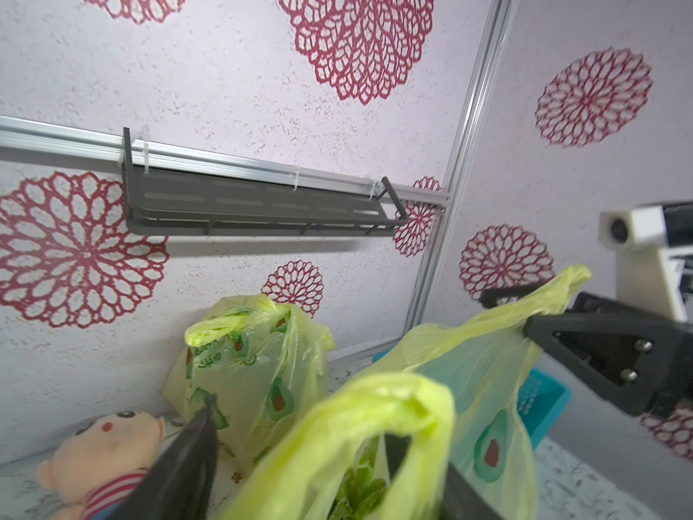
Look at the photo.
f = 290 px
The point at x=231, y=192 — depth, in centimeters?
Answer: 37.9 cm.
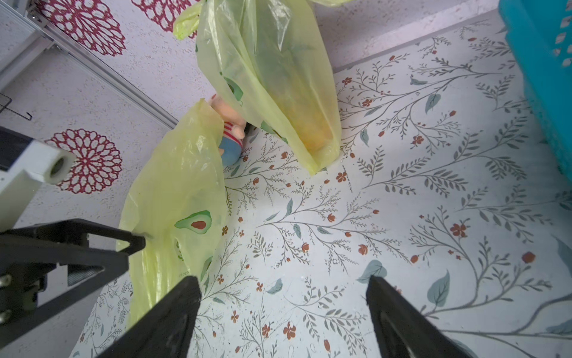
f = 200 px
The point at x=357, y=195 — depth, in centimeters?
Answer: 27.9 cm.
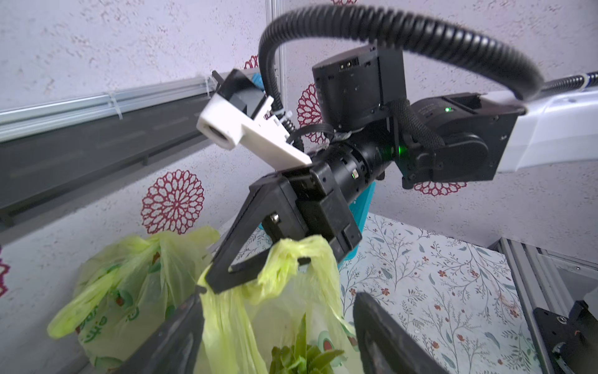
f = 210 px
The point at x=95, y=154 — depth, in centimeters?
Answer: 28.1 cm.
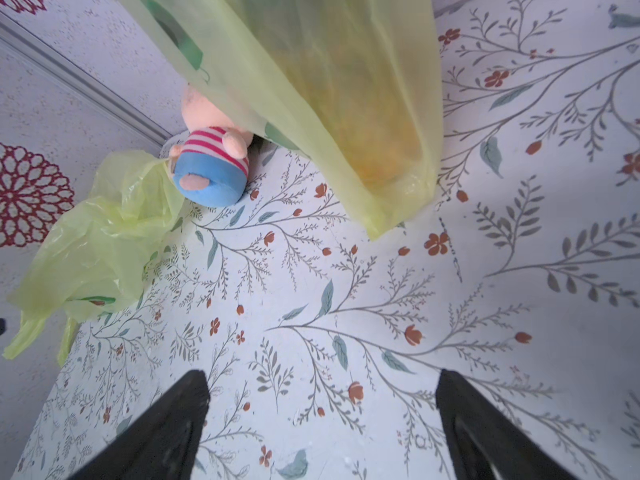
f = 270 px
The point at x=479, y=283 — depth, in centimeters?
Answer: 16.6 cm.
